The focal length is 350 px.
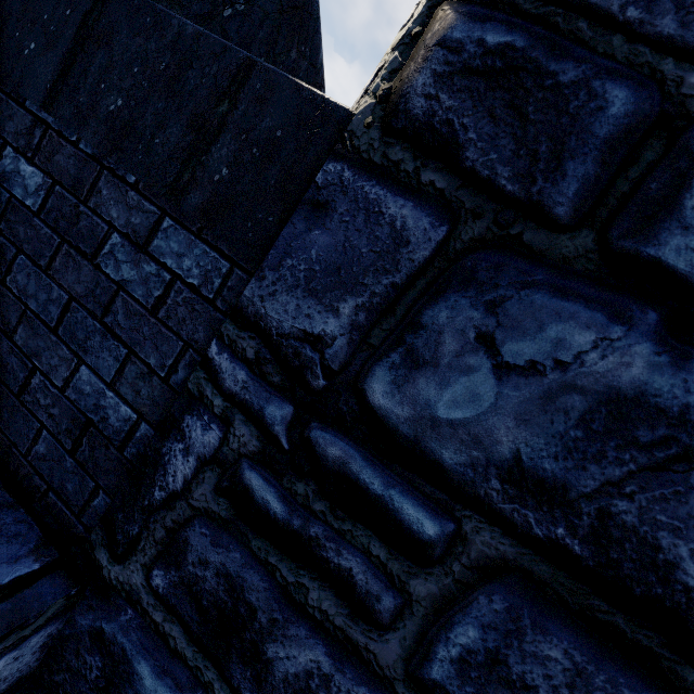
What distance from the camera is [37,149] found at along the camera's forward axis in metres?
1.31

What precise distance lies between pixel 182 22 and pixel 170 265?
2.66 ft

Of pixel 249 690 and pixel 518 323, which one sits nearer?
pixel 518 323

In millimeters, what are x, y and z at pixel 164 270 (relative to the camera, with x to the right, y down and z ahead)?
(-604, -253, 1147)

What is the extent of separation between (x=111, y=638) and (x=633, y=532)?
1.53 m

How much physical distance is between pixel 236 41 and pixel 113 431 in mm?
2013

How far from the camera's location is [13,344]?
1.32m

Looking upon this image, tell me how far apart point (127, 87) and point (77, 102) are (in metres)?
0.23

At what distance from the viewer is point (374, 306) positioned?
92 centimetres

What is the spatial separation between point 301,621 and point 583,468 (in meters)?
0.83

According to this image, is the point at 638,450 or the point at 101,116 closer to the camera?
the point at 638,450

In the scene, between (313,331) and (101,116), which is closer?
(313,331)

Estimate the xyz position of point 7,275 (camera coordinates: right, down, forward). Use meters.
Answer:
(-1.31, -0.27, 1.34)

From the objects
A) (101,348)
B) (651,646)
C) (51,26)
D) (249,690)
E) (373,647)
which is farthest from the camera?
(51,26)

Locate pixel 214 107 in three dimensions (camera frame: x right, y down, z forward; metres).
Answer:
(-0.43, -0.77, 1.12)

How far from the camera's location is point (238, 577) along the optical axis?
101 centimetres

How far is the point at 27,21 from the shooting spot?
134 cm

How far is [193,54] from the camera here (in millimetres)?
1137

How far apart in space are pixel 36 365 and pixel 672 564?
196 centimetres

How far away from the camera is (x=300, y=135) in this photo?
1.03 metres

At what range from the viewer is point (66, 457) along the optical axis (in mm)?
1235

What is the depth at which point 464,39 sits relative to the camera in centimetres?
88

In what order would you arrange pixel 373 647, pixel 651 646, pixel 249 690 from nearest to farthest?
pixel 651 646, pixel 373 647, pixel 249 690
